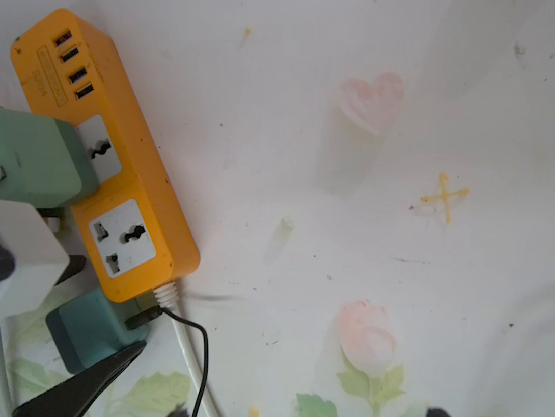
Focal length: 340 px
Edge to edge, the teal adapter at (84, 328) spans thirty-eight millimetres.
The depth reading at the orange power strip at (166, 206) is two hundred ten millimetres.
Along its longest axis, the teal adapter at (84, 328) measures fifty-six millimetres.
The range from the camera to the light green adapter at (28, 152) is one hundred sixty-two millimetres.
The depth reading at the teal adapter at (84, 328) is two hundred eleven millimetres.
